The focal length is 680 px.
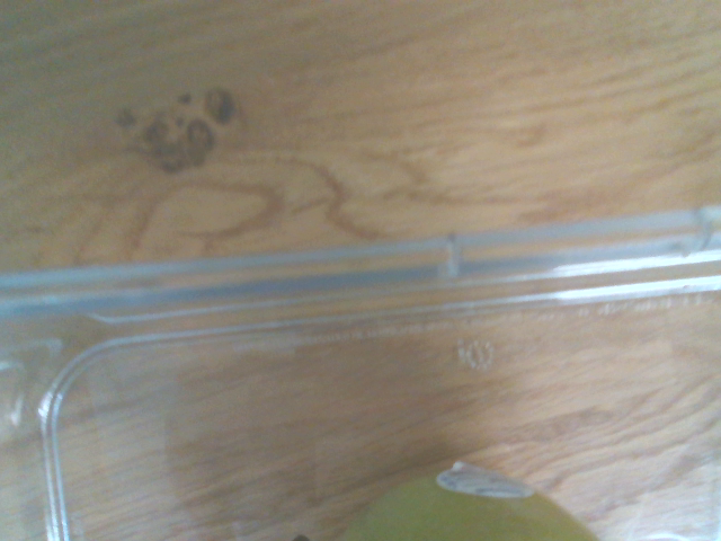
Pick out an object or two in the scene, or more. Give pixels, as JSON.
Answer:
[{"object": "apple", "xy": [451, 522]}]

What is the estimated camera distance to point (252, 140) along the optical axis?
0.663 ft

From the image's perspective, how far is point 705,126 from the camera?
0.209 m

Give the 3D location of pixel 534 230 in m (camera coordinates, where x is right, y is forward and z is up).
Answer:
(0.053, 0.210, 0.010)

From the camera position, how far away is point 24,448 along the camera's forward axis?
212mm

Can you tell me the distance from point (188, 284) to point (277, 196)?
3.8 centimetres

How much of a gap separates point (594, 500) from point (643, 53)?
0.463ft

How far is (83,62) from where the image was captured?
0.197 meters

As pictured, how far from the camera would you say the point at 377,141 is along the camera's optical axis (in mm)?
204

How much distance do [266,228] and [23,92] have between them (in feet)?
0.255

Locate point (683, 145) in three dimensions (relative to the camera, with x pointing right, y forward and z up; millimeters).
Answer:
(98, 209, 36)

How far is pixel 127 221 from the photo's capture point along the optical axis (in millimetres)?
202

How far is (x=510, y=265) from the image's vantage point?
0.213 meters

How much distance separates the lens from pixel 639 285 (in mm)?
216

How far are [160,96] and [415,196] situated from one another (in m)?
0.080
